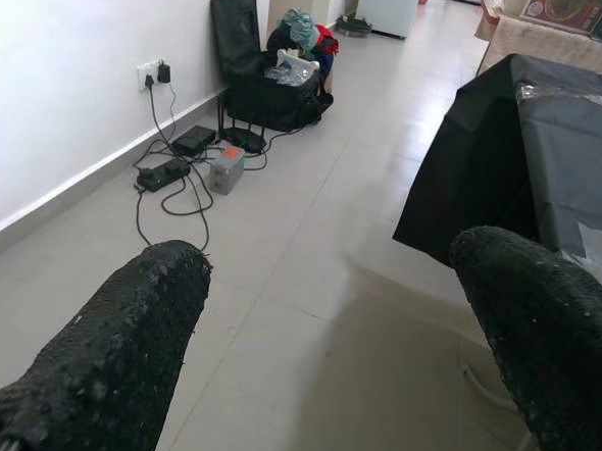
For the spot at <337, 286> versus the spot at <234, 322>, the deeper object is the spot at <337, 286>.
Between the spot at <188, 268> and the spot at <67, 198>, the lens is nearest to the spot at <188, 268>.
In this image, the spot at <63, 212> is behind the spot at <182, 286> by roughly 110.0 centimetres.
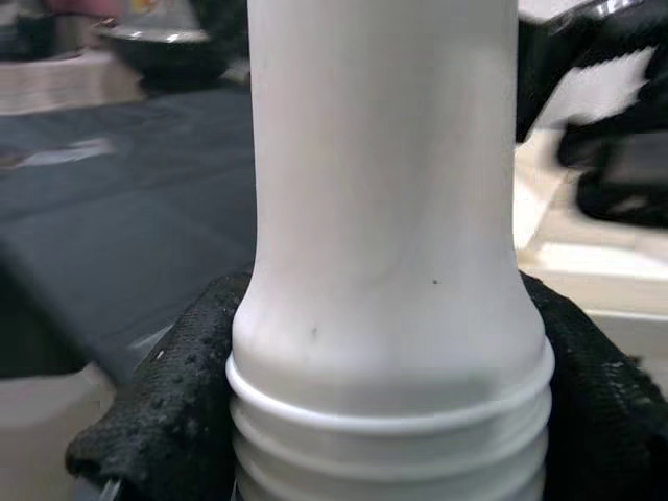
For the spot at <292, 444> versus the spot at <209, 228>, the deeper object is the spot at <209, 228>.
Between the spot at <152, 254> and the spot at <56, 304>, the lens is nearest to the spot at <56, 304>.
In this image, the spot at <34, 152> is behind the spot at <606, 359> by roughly 42.7 centimetres.
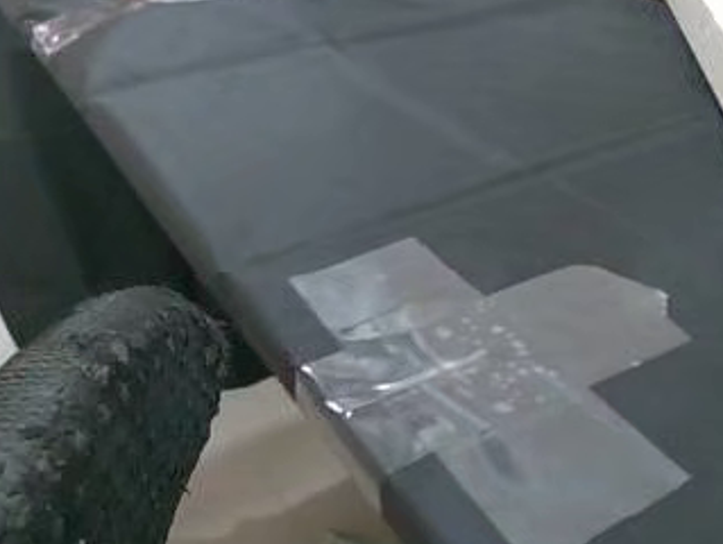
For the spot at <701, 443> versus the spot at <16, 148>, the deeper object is the spot at <16, 148>.
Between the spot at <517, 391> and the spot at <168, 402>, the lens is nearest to the spot at <168, 402>.
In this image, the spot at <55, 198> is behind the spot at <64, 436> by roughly 80.1 centimetres.
